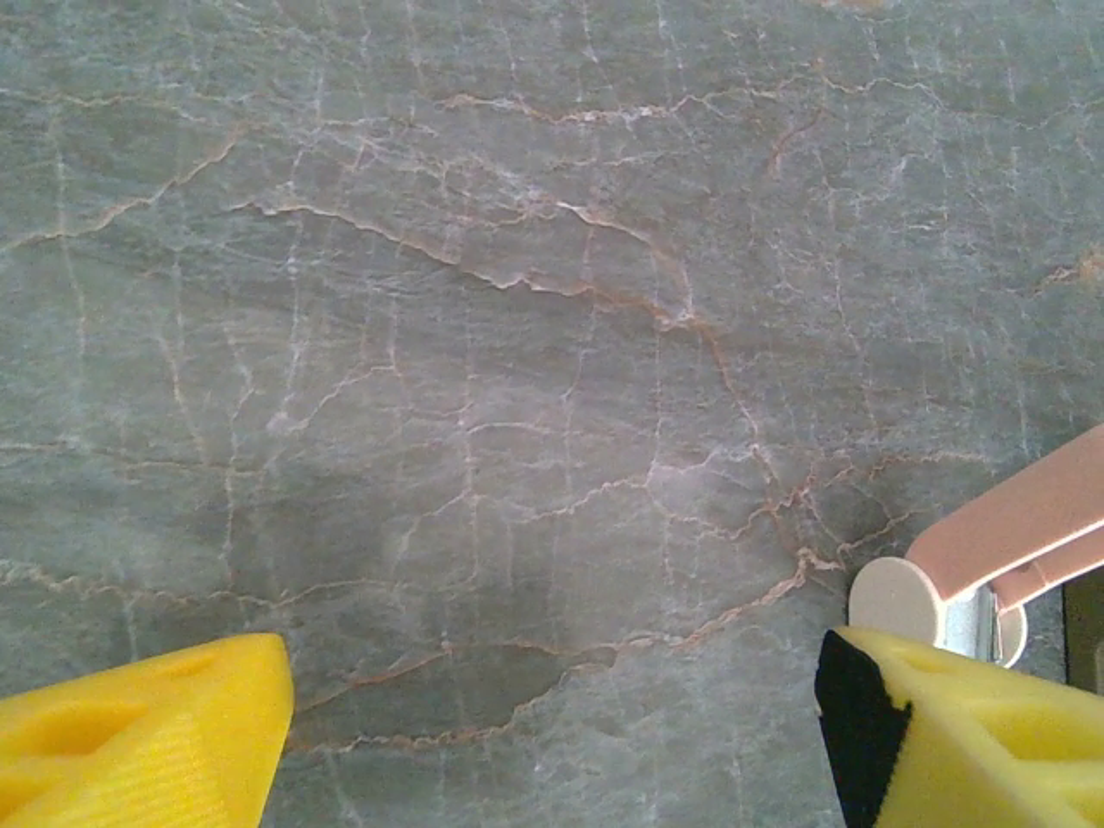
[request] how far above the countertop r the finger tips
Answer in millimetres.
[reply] 46 millimeters
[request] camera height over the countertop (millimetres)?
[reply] 138 millimeters
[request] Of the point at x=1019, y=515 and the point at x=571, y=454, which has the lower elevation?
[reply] the point at x=571, y=454
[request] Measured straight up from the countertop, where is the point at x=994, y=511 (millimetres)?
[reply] 38 millimeters
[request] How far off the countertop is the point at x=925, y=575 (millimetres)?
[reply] 22 millimeters
